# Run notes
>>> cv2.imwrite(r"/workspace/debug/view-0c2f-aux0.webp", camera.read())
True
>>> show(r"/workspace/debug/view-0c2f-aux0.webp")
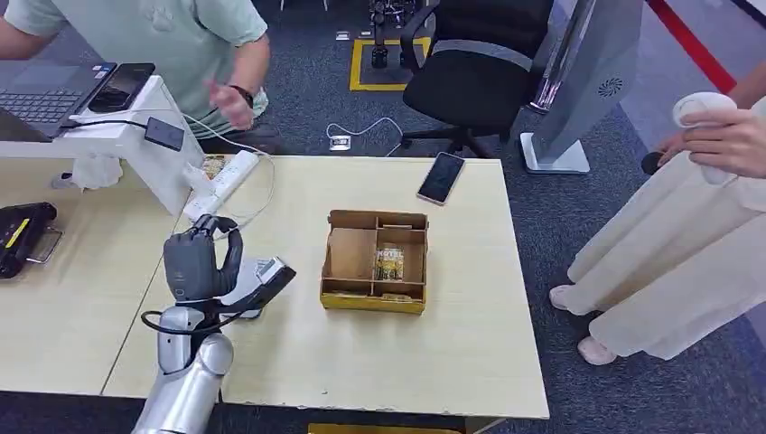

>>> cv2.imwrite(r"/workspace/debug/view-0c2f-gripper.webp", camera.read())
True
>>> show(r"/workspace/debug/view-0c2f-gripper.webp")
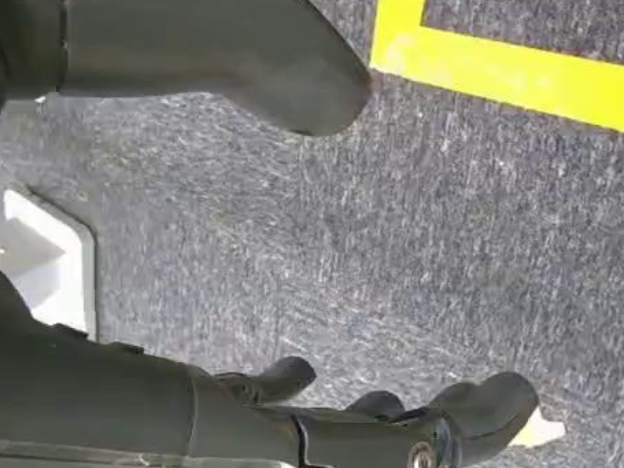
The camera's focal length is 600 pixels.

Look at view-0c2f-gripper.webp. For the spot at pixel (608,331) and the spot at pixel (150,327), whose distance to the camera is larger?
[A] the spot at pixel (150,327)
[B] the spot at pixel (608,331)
[A] the spot at pixel (150,327)

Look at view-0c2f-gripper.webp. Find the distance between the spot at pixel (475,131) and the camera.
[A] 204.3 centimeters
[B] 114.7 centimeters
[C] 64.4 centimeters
[C] 64.4 centimeters

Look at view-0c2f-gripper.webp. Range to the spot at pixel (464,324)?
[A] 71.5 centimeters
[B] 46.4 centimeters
[A] 71.5 centimeters

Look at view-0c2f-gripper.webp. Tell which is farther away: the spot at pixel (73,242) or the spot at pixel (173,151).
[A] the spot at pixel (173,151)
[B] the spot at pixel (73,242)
[B] the spot at pixel (73,242)

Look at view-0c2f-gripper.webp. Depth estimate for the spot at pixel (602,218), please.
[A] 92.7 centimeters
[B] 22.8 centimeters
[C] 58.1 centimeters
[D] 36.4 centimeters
[C] 58.1 centimeters

